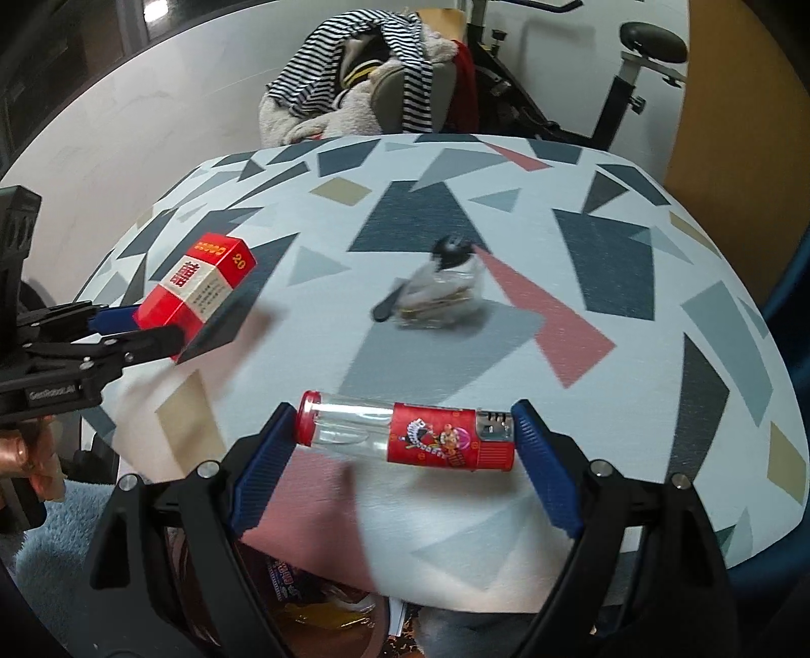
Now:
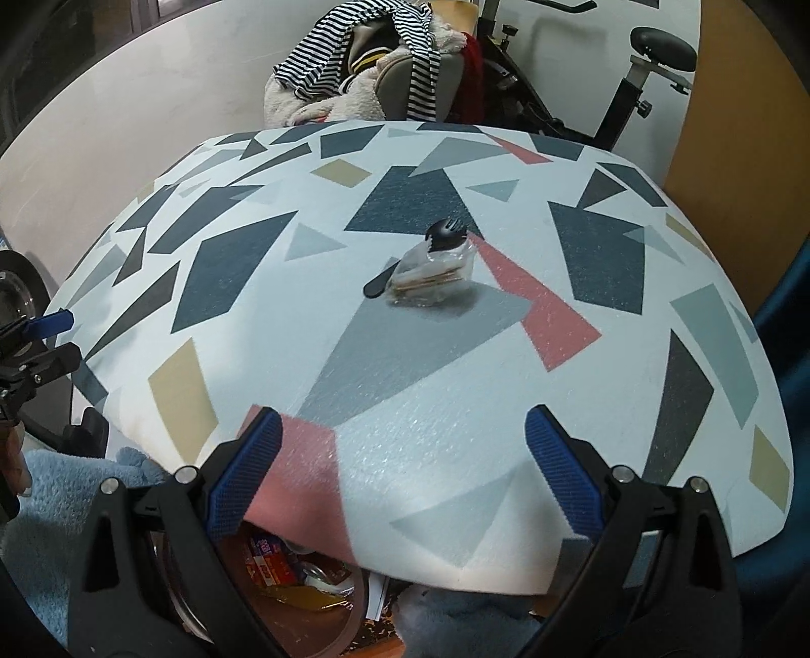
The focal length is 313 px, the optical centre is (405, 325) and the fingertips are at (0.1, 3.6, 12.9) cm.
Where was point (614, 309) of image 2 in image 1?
[627, 317]
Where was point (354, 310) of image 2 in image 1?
[362, 335]
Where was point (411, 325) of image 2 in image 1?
[422, 349]
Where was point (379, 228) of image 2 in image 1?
[383, 247]
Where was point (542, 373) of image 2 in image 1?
[559, 391]
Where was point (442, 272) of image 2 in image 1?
[452, 292]
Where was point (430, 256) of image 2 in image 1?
[439, 276]
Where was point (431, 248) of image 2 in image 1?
[439, 267]
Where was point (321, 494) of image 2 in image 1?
[339, 526]
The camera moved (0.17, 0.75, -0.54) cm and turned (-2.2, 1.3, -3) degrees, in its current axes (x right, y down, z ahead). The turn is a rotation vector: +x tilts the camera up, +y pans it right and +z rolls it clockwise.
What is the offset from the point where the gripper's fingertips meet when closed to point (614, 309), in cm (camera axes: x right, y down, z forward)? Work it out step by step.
In image 1: (627, 317)
Lens distortion: too large to triangulate
Depth ≈ 19.1 cm
Right of the camera ≈ 15.4 cm
Down from the camera ≈ -1.2 cm
Offset = (right, down, depth) - fingertips = (15.4, -1.2, 19.1) - (0.1, 3.6, 12.9) = (15.3, -4.8, 6.2) cm
Would the fingertips close on that exact spot? no
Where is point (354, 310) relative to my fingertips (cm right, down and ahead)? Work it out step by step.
In image 1: (362, 335)
Lens distortion: small
With the camera's turn undone = (362, 335) rotated by (2.2, -1.3, 3) degrees = (355, 321)
Parallax in y = 321 - 310 = 11 px
Pixels from centre = 321 - 325 = -4 px
Depth = (focal length * move down - pixels from centre * move ahead) / parallax = (313 * 0.75 - (-4) * (-0.54)) / 11 = (234.75 - 2.16) / 11 = 232.59 / 11 = 21.1 cm
Right of the camera = (x - centre x) * depth / focal length = (354 - 405) * 21.1 / 313 = -3.4 cm
Down from the camera = (y - centre y) * depth / focal length = (310 - 325) * 21.1 / 313 = -1.0 cm
Offset = (right, down, depth) - fingertips = (-3.4, -1.0, 21.1) - (0.1, 3.6, 12.9) = (-3.5, -4.6, 8.2) cm
Would the fingertips close on that exact spot? no
